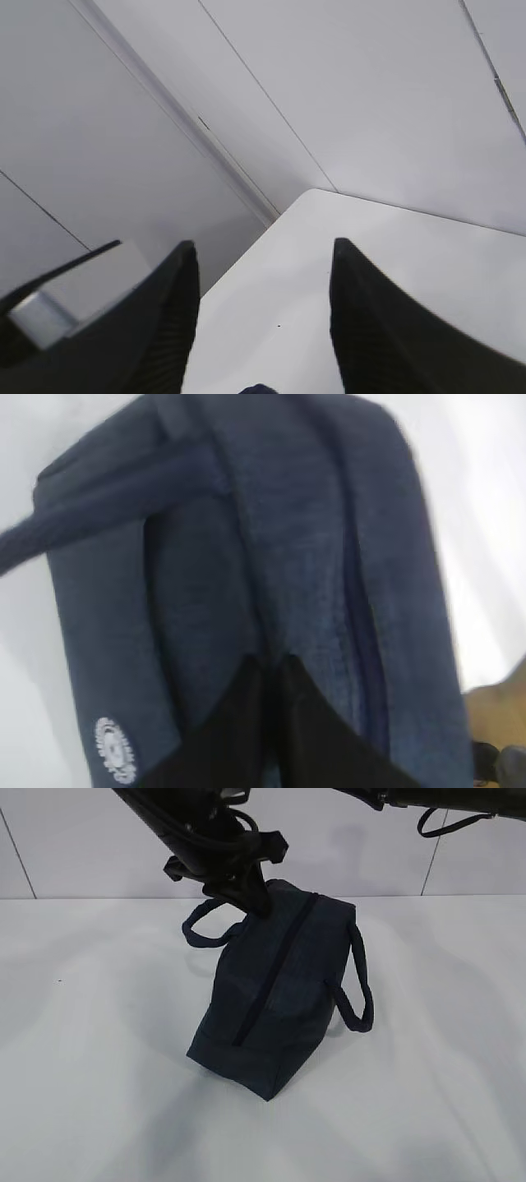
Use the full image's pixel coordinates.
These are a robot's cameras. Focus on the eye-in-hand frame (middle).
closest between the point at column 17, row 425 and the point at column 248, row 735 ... The point at column 248, row 735.
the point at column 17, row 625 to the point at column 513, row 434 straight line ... 550 mm.
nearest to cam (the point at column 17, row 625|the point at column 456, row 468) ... The point at column 17, row 625.
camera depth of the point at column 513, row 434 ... 491 mm.
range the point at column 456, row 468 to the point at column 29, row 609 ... 420 mm.
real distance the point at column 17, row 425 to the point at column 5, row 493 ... 46 mm.
